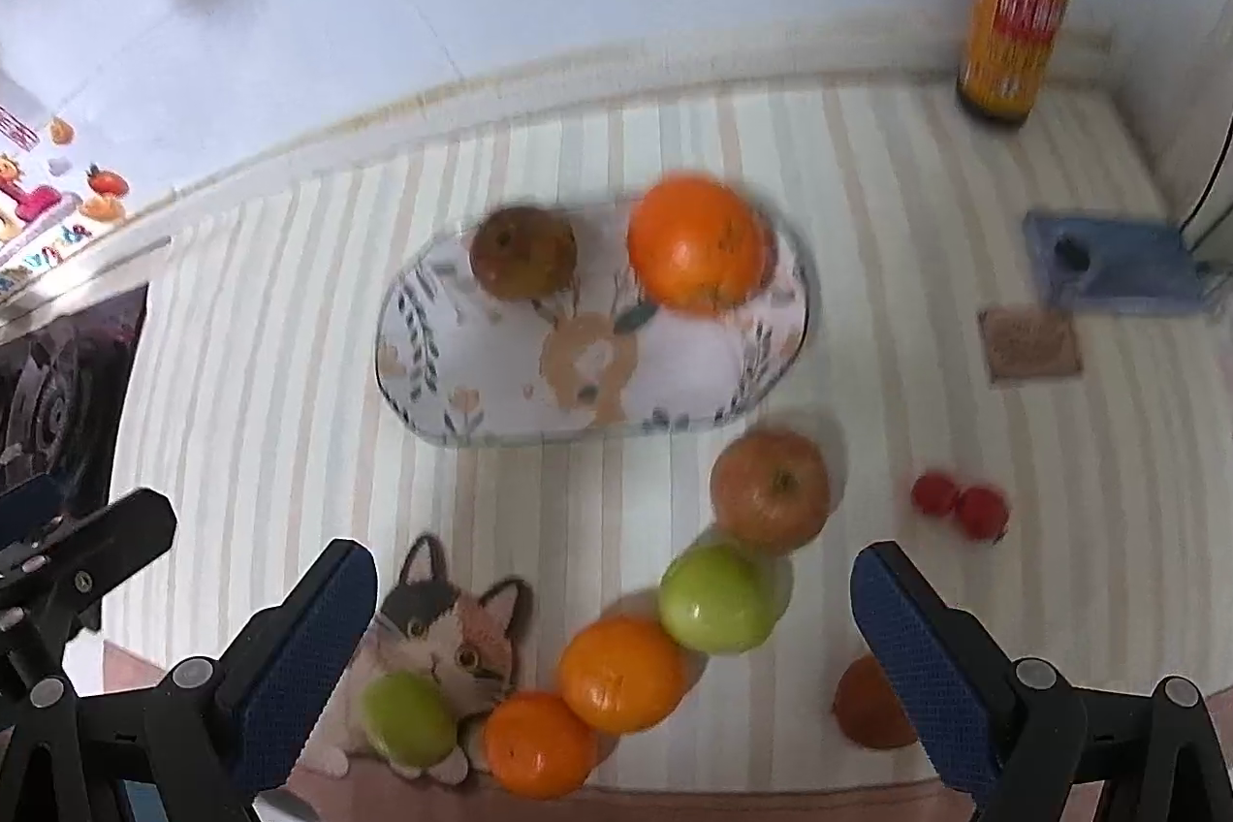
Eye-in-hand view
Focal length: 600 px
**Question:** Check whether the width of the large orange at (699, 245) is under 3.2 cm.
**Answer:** no

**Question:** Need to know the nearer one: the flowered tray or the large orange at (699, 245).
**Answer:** large orange

